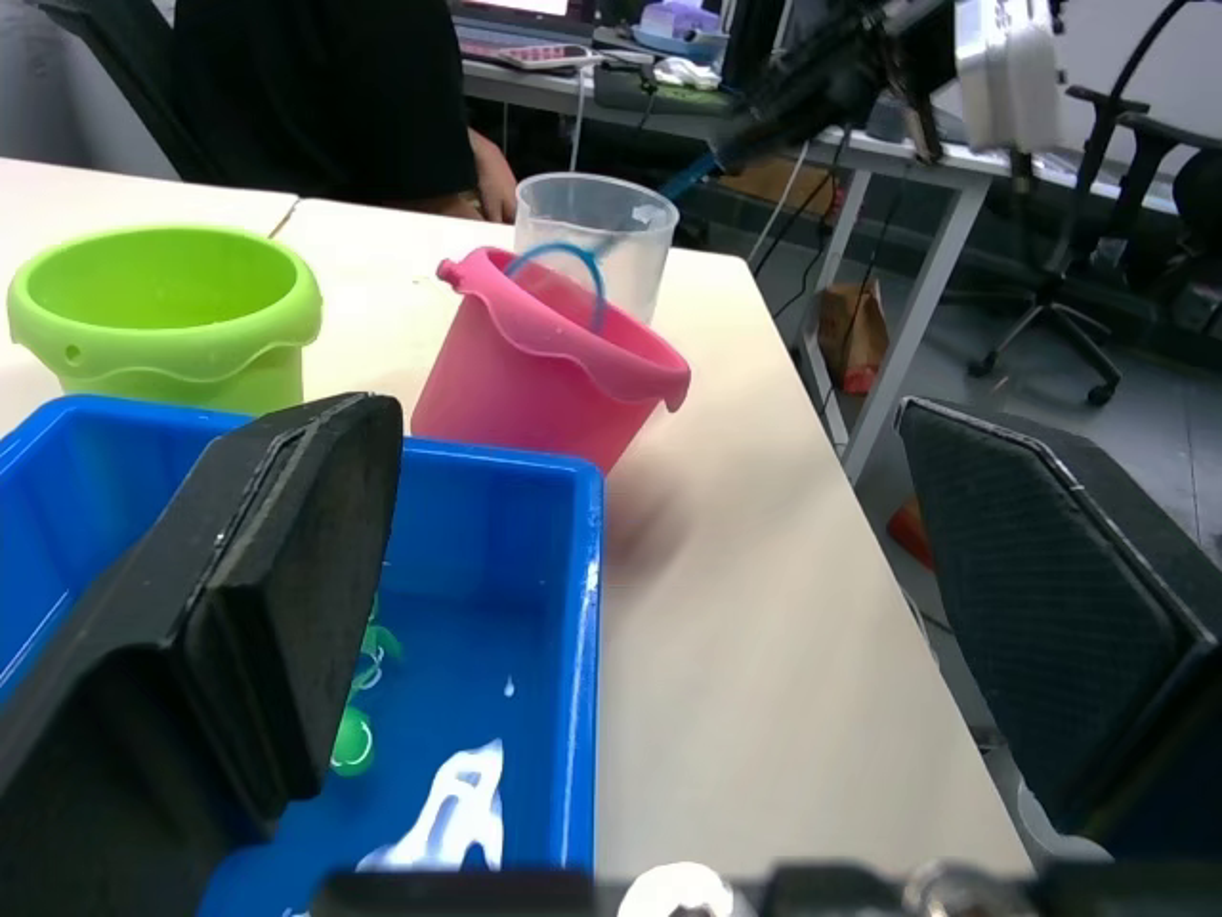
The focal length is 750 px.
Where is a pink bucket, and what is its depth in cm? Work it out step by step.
Position in the image: (524, 377)
Edges: (446, 340), (687, 386)
Span in pixels = √((687 − 446)² + (386 − 340)²) = 245 px
True span ≈ 10.7 cm
Depth = focal length × true span ÷ span in pixels = 750 × 10.7 ÷ 245 = 32.8 cm
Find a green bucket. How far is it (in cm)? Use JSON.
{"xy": [201, 339], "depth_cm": 27.4}
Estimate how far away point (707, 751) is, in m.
0.271
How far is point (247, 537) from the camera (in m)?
0.061
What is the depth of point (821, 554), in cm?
38.0
